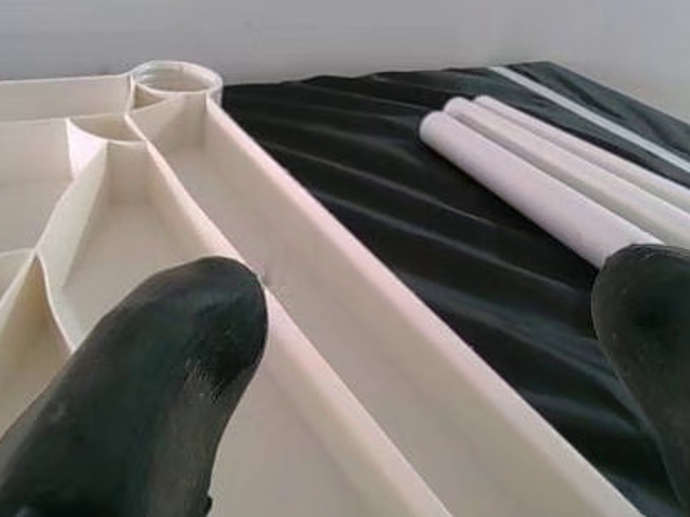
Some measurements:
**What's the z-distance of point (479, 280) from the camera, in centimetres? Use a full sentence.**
Along the camera's viewing axis, point (479, 280) is 37.8cm out.

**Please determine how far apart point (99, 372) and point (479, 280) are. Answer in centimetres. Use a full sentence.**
A string stretched from point (99, 372) to point (479, 280) would measure 32.6cm.

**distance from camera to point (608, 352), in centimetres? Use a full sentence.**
The range from the camera to point (608, 352) is 9.8cm.

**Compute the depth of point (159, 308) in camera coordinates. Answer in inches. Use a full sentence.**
Point (159, 308) is at a depth of 3.1in.

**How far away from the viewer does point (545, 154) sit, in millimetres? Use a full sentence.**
The z-distance from the camera to point (545, 154) is 471mm.

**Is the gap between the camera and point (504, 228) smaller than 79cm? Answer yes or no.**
yes

